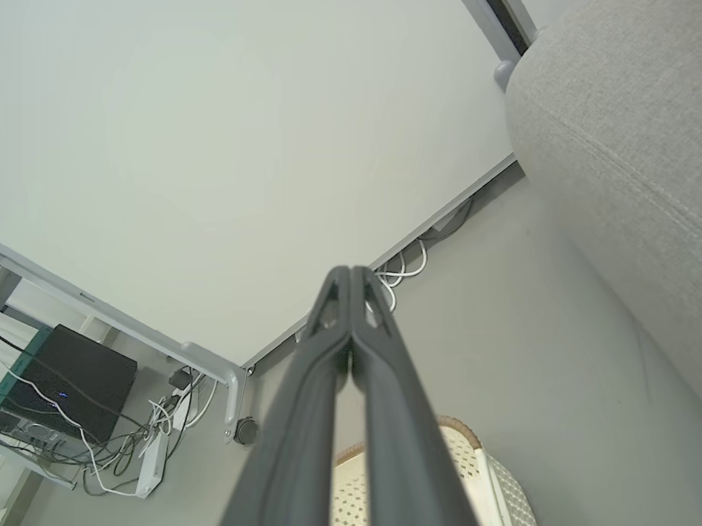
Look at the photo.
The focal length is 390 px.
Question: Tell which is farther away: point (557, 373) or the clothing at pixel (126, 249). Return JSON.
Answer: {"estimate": null}

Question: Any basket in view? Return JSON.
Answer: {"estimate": true}

